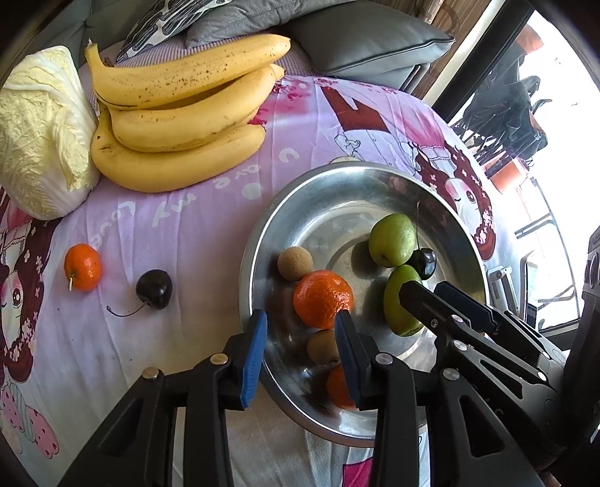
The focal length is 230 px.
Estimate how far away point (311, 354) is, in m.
0.146
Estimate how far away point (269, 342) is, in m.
0.143
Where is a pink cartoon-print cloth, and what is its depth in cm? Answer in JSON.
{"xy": [176, 227], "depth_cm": 16.7}
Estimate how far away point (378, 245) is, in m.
0.171
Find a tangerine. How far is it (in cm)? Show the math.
Pixel: (321, 293)
Endpoints: (300, 318), (343, 279)
Size in pixels = sqrt((343 - 300)^2 + (318 - 279)^2) = 58 px
Actual size ≈ 3.8 cm
Distance from the camera = focal length * actual size / size in pixels = 230 * 3.8 / 58 = 15.1 cm
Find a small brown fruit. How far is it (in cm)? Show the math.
Pixel: (294, 262)
Endpoints: (279, 273), (309, 252)
Size in pixels = sqrt((309 - 279)^2 + (273 - 252)^2) = 37 px
Actual size ≈ 2.5 cm
Distance from the camera = focal length * actual size / size in pixels = 230 * 2.5 / 37 = 15.5 cm
